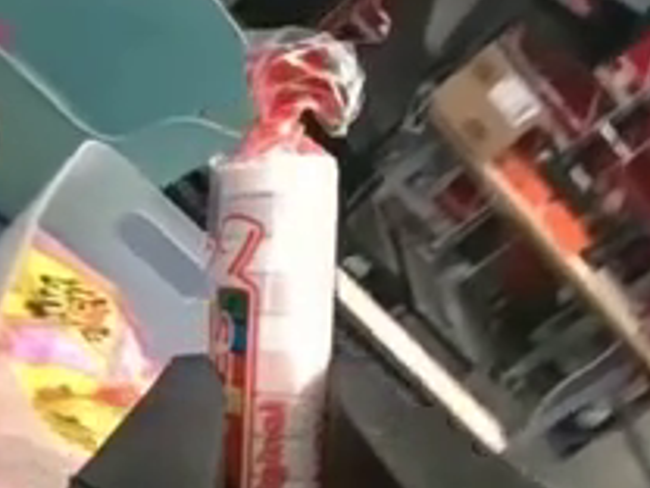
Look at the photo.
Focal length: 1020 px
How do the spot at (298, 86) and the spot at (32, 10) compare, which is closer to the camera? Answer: the spot at (298, 86)
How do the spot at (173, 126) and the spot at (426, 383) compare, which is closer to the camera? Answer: the spot at (173, 126)
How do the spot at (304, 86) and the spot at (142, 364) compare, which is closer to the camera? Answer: the spot at (304, 86)
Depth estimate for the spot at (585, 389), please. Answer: 3888 mm
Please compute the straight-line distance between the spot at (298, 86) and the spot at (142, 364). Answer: 364 mm
